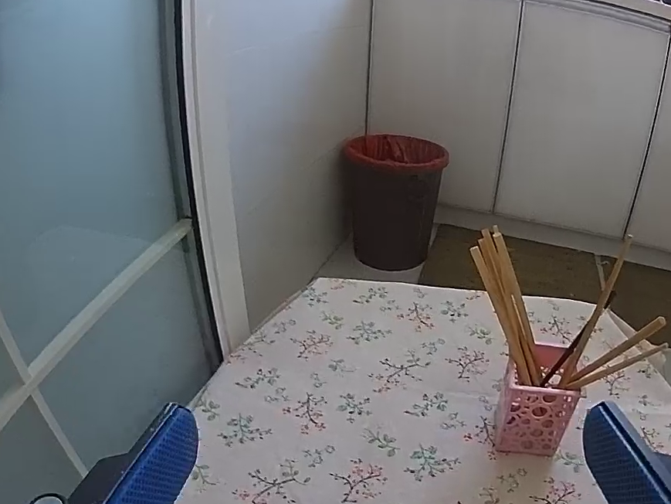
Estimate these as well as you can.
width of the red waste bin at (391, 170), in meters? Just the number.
0.217
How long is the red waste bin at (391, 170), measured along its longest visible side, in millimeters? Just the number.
373
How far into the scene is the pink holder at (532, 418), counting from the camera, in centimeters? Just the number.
45.1
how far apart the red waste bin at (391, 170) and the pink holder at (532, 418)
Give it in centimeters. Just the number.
75.4
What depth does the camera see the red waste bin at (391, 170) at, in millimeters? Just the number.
1082
